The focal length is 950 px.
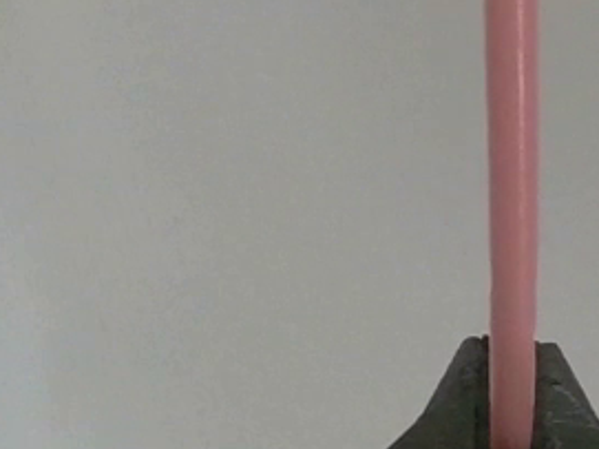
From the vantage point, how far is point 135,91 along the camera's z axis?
0.442m

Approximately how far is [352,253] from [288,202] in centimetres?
3.6

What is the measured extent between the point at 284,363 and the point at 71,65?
161 millimetres

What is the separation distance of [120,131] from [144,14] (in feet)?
0.172

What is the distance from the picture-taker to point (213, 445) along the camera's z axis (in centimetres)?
42.3

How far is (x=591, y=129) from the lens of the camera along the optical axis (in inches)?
15.45

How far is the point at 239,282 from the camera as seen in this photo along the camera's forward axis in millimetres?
425

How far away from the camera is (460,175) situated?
0.404 metres

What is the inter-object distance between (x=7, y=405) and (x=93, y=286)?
0.063 m

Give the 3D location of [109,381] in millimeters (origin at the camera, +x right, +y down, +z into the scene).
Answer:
(-78, 68, 436)

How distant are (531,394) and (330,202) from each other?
1.010 feet

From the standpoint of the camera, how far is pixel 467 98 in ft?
1.327

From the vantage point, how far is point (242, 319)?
1.390 feet

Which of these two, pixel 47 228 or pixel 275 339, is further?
pixel 47 228

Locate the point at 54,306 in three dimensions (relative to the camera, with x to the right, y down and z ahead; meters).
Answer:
(-0.102, 0.036, 0.445)

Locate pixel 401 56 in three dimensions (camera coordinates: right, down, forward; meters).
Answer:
(0.045, -0.073, 0.415)

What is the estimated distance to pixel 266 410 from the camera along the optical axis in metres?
0.418

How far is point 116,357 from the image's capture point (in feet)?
1.431

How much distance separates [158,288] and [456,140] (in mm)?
144
